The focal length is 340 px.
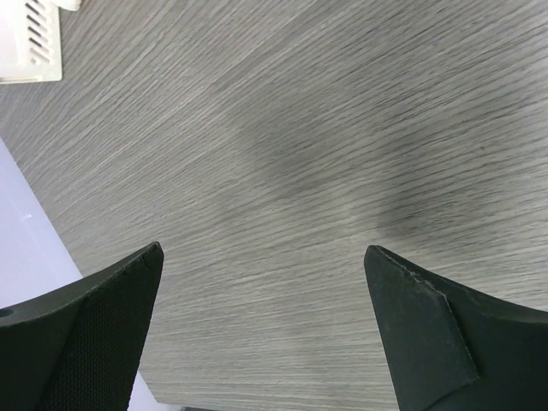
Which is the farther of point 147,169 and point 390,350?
point 147,169

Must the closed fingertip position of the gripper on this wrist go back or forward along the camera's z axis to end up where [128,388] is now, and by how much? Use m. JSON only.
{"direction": "back", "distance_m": 0.037}

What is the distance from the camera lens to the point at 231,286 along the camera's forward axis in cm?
22.9

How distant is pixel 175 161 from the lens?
0.696 feet

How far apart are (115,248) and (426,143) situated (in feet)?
0.832

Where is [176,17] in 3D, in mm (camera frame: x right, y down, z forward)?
(-51, -99, 174)

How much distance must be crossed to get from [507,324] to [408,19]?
4.43 inches

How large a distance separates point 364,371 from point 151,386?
0.253 metres

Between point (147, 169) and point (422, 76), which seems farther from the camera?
point (147, 169)

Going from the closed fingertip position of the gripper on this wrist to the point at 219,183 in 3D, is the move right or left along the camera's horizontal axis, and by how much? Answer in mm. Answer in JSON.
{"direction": "left", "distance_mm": 30}

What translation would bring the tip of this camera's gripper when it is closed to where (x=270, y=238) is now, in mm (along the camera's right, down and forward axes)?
(1, 0, 47)

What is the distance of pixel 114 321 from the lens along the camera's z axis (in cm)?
10.2

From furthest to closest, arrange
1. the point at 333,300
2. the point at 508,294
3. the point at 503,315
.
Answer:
the point at 333,300 → the point at 508,294 → the point at 503,315

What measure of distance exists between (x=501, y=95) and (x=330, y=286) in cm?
12.0

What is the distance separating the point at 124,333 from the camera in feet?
0.358

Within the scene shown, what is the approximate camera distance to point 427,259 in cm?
15.5

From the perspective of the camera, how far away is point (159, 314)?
0.287 meters

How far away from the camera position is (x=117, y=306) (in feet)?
0.342

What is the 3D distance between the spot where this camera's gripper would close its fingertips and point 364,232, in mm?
51

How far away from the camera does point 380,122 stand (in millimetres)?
144

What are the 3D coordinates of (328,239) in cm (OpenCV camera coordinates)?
(2.8, 1.7, 17.8)

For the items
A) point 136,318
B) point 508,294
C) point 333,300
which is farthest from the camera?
point 333,300

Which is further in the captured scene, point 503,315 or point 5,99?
point 5,99

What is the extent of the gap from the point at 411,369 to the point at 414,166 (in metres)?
0.081

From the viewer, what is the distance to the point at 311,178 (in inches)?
6.67

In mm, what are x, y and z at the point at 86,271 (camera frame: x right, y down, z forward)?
(-183, 62, 325)

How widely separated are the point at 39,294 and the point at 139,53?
25.9cm
